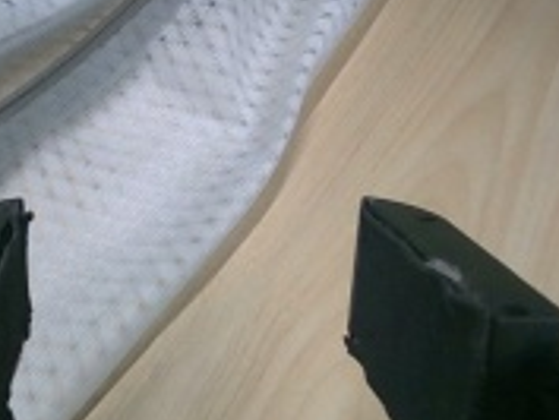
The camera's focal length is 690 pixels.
Please compute the straight-line distance between the pale wooden desk seen at [481, 61] and the grey zip seen at [11, 102].
=> About 14.0 centimetres.
In terms of distance from the camera, does point [219, 235] exceed the pale wooden desk seen at [481, 61]?
=> No.
Estimate the distance that separates point [399, 42] and point [266, 39].
=> About 4.1 centimetres.
Are the camera and the grey zip seen at [11, 102] separated by more than 29 centimetres?
=> No.
How far is point [399, 42] from me, looking through this camera?
=> About 21.8 centimetres.
